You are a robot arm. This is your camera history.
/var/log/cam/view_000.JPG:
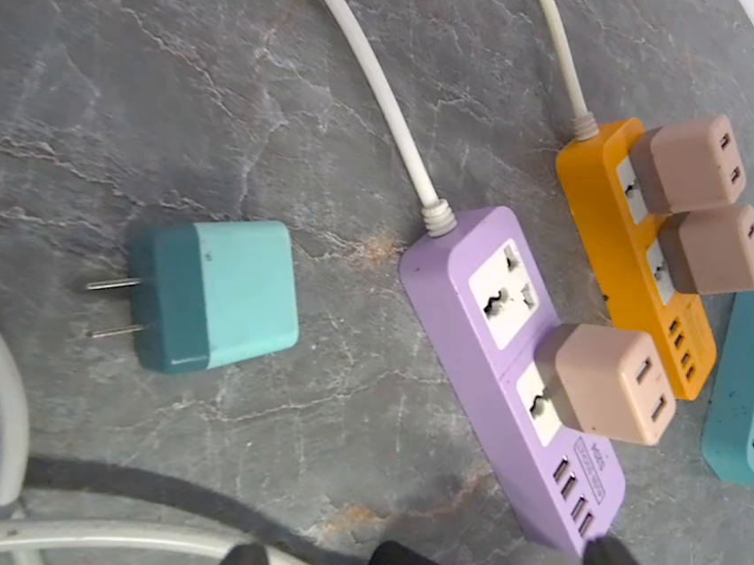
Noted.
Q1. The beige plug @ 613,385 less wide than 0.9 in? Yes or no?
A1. No

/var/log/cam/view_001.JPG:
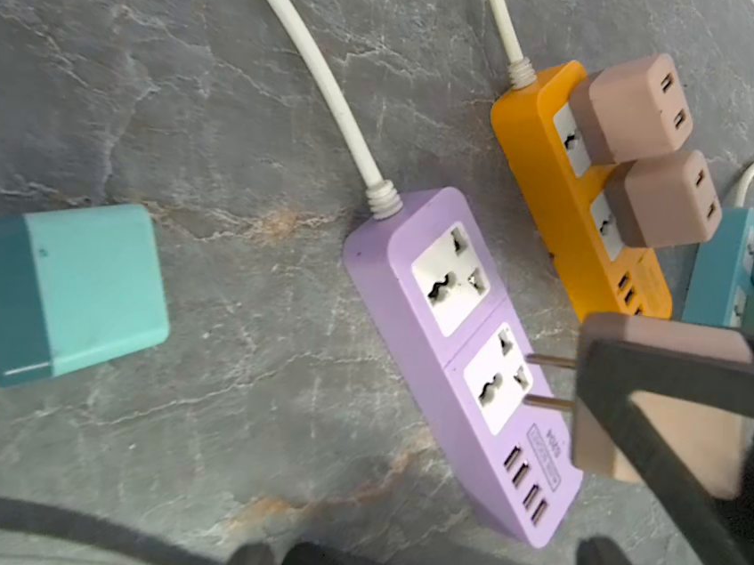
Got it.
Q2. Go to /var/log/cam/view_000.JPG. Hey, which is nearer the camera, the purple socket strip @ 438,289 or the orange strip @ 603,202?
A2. The purple socket strip

